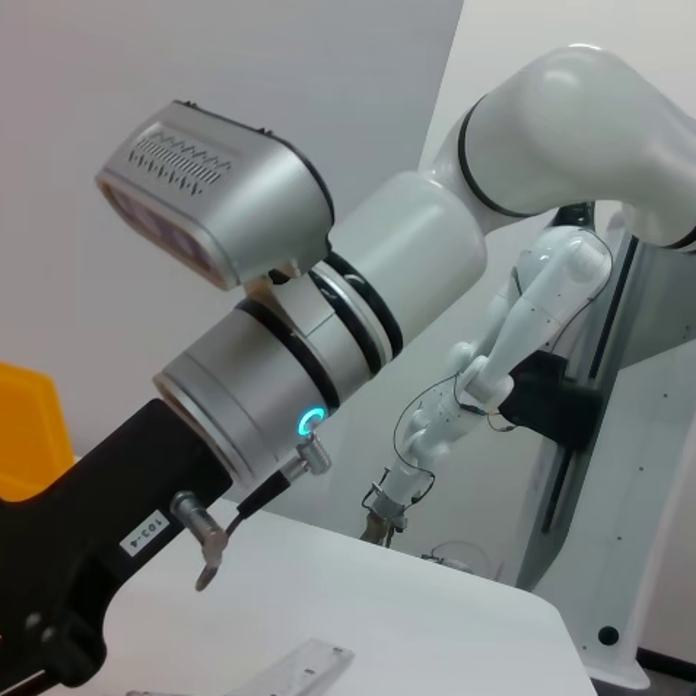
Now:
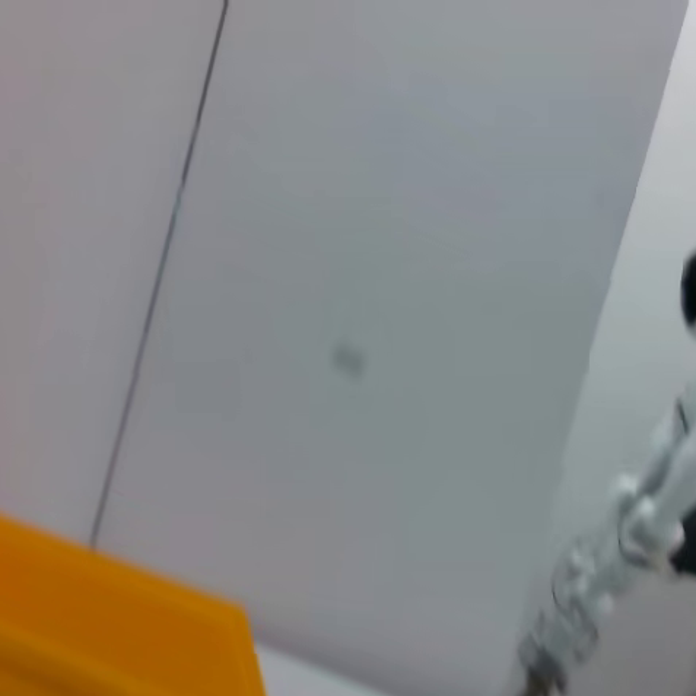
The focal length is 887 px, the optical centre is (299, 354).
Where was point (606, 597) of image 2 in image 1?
[442, 445]
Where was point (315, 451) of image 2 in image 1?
[146, 266]
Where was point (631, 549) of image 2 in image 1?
[464, 402]
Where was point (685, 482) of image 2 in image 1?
[515, 338]
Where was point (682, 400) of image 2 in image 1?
[517, 268]
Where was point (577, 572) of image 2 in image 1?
[417, 428]
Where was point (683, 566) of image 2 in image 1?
[514, 415]
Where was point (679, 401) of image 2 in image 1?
[514, 270]
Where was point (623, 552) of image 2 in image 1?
[458, 405]
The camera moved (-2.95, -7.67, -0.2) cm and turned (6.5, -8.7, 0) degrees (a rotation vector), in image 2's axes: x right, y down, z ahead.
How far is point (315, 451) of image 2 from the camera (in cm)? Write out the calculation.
Match in image 1: (146, 266)
Lens distortion: small
Without the rotation = (146, 266) rotated by (-6.5, 8.7, 0) degrees = (283, 368)
Disparity in y = 368 − 451 = -83 px
Pixels from centre = 368 − 354 = 14 px
Depth = (focal length × move down − pixels from centre × move ahead) ÷ disparity = (887 × (-7.67) − 14 × (-0.2)) ÷ (-83) = (-6803.29 − (-2.8)) ÷ (-83) = -6800.49 ÷ (-83) = 81.9 cm
